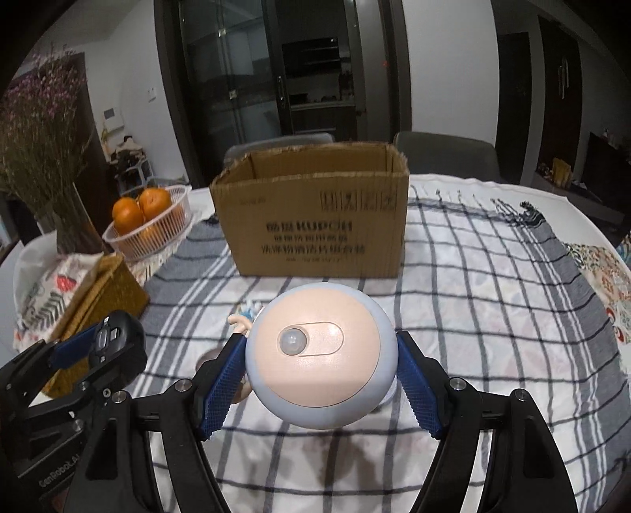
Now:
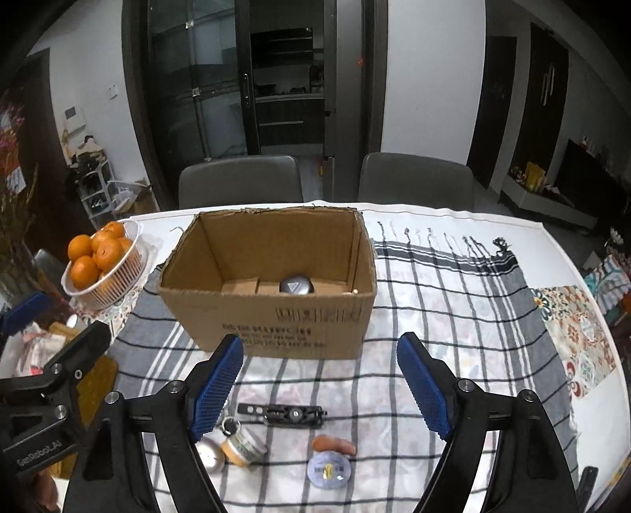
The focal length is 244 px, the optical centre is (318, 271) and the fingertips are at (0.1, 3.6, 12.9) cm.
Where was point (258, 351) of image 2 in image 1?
[299, 264]
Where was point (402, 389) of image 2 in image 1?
[446, 306]
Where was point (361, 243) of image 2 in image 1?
[394, 159]
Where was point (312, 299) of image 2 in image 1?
[353, 178]
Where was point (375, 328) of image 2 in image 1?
[414, 256]
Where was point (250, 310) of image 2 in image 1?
[296, 197]
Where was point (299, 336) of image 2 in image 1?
[340, 234]
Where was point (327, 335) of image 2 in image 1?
[367, 230]
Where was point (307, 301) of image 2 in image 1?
[349, 180]
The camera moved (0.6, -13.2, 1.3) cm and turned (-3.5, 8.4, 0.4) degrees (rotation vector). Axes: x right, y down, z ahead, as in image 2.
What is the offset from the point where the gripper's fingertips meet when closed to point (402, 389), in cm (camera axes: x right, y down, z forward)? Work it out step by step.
Same point in image 1: (446, 306)
Lens distortion: too large to triangulate
Estimated depth: about 28.6 cm
Right of the camera: about 11.3 cm
Down from the camera: about 15.7 cm
Offset = (right, down, depth) - fingertips = (11.3, 15.7, 28.6) - (0.1, 3.6, 12.9) = (11.2, 12.1, 15.7) cm
Between the fingers? no
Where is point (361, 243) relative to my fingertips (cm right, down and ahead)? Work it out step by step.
Same point in image 1: (394, 159)
Lens distortion: too large to triangulate
Estimated depth: about 29.4 cm
Right of the camera = (x - centre x) * depth / focal length = (361 - 318) * 29.4 / 244 = 5.2 cm
Down from the camera = (y - centre y) * depth / focal length = (243 - 271) * 29.4 / 244 = -3.4 cm
Offset = (right, down, depth) - fingertips = (5.2, -3.4, 29.4) - (0.1, 3.6, 12.9) = (5.1, -7.0, 16.5) cm
Between the fingers? no
